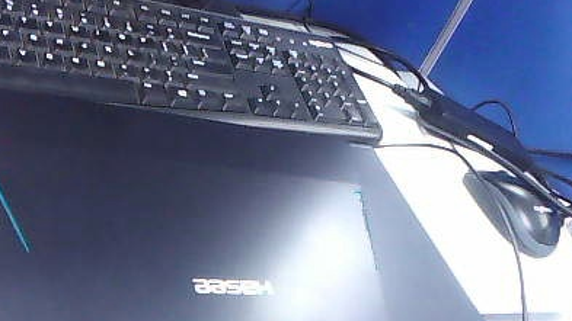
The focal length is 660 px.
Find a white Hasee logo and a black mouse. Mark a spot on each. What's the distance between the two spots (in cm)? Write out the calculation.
White Hasee logo: at (207, 286), depth: about 35.7 cm
Black mouse: at (533, 218), depth: about 56.6 cm
Difference across the image: about 26.4 cm
Depth difference = 56.6 - 35.7 = 20.9 cm
Total distance = sqrt(difference across the image^2 + depth difference^2) = sqrt(26.4^2 + 20.9^2) = 33.7 cm
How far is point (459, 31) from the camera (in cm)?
96.3
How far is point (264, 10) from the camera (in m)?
0.79
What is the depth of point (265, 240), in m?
0.41
